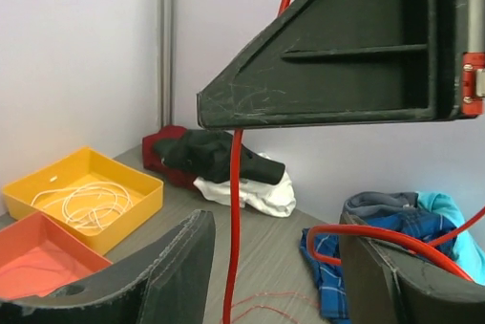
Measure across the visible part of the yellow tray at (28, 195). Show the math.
Physical size ≈ 21.8 cm
Opposite edges: (30, 174), (143, 221)
Size in pixels = sqrt((143 - 30)^2 + (221 - 174)^2) = 122 px
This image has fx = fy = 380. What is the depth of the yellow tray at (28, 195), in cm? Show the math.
Depth = focal length * physical size / size in pixels = 380 * 21.8 / 122 = 67.9 cm
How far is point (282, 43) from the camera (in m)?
0.13
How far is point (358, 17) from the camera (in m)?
0.13
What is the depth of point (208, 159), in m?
0.70
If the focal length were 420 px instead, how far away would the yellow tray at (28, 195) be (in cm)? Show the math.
Depth = focal length * physical size / size in pixels = 420 * 21.8 / 122 = 75.0 cm
